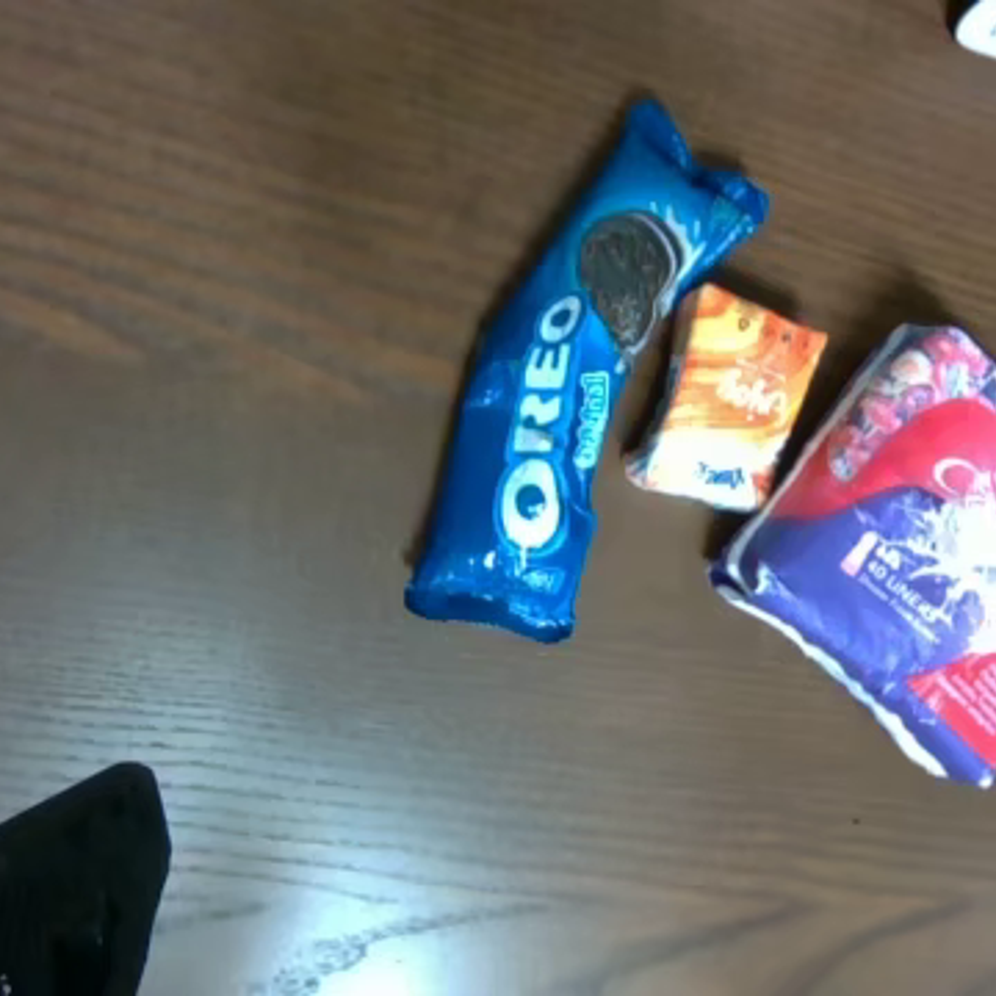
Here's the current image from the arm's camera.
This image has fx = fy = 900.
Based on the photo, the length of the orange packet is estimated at 7.0 cm.
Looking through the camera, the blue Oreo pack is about 30.7 cm away.
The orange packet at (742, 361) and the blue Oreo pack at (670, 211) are 5.7 cm apart.
